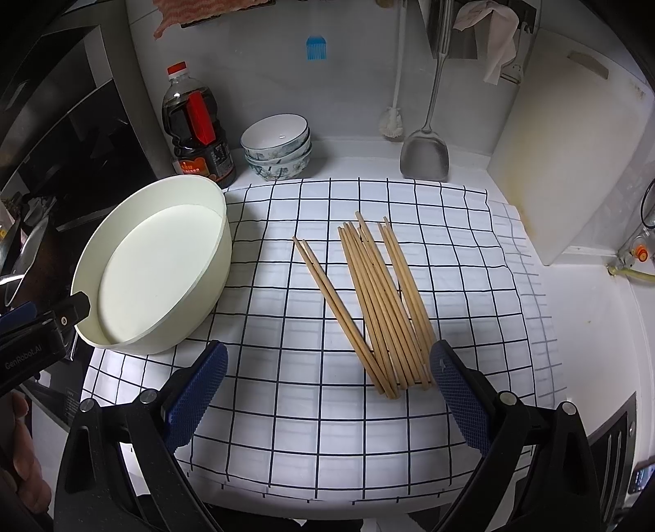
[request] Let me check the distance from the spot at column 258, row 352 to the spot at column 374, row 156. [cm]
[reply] 42.4 centimetres
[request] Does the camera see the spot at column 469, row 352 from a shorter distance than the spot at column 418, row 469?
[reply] No
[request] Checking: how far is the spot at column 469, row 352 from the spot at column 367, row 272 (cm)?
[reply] 16.6 centimetres
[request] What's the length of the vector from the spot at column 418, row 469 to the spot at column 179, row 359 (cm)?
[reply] 30.3 centimetres
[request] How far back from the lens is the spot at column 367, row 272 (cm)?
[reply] 32.1 centimetres
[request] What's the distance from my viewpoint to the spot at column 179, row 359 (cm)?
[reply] 26.4 centimetres
